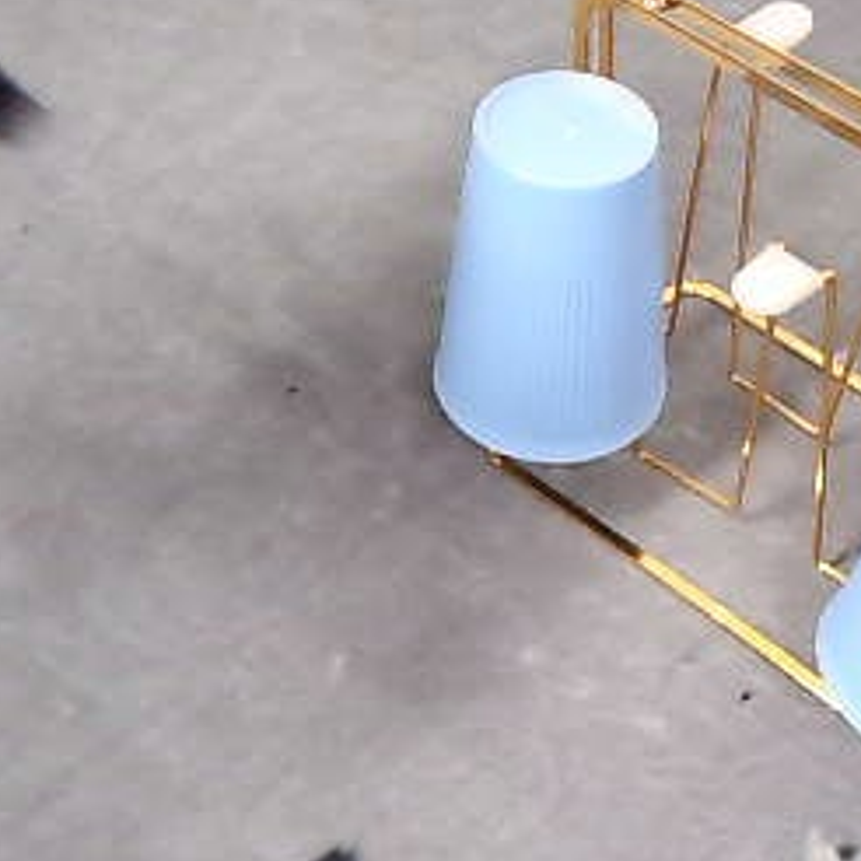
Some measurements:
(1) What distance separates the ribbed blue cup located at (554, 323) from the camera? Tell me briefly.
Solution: The ribbed blue cup located at (554, 323) lies at roughly 47.9 cm from the camera.
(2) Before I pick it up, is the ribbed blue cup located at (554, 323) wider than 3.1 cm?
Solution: Yes
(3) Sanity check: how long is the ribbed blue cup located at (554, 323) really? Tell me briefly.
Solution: Measured along its longest side, the ribbed blue cup located at (554, 323) is about 12.1 cm.
